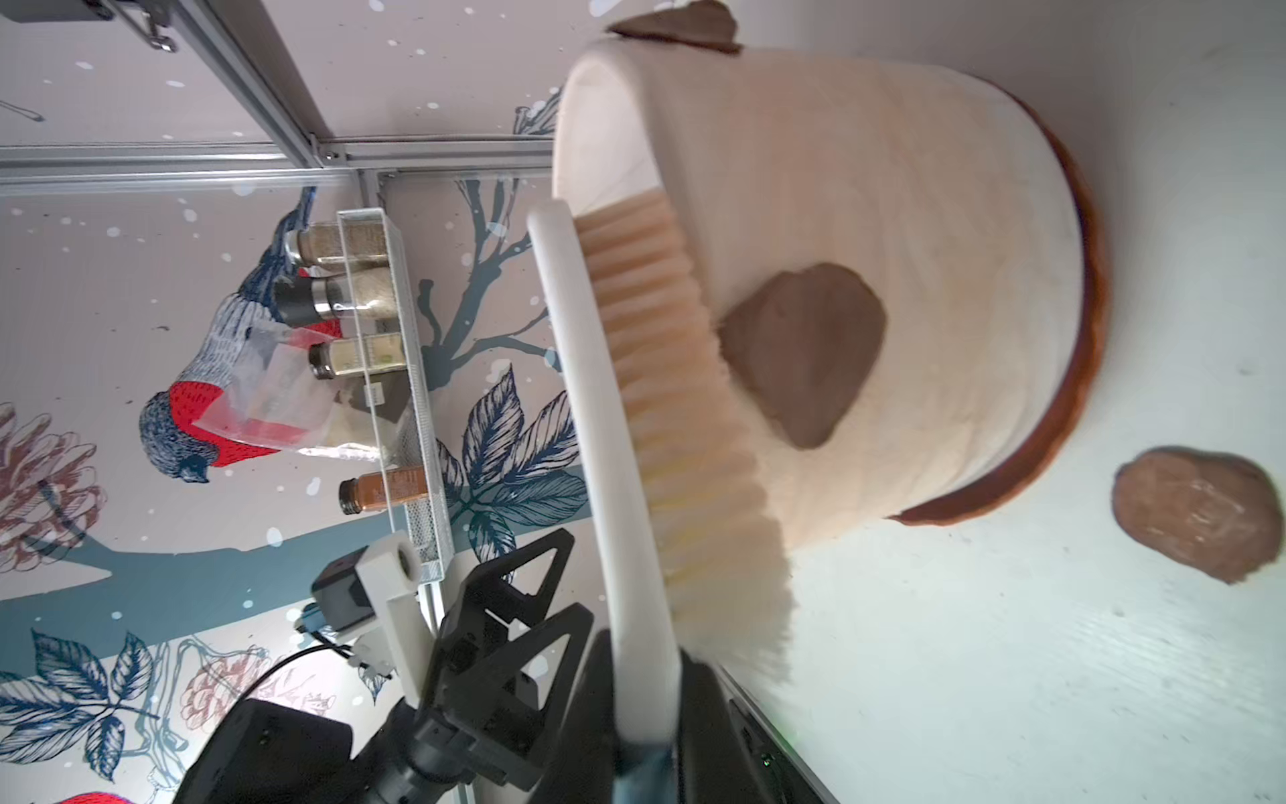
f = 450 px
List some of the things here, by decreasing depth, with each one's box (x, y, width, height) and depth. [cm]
1. spice jar: [338, 466, 91, 49]; 57.7 cm
2. spice jar: [308, 332, 99, 47]; 56.9 cm
3. spice jar: [285, 220, 103, 52]; 55.5 cm
4. spice jar: [273, 268, 124, 59]; 55.0 cm
5. clear plastic bag: [194, 322, 146, 128]; 54.2 cm
6. terracotta saucer: [891, 98, 219, 427]; 19.5 cm
7. white ceramic pot: [553, 40, 531, 505]; 13.0 cm
8. brown clay lump: [719, 263, 168, 186]; 10.9 cm

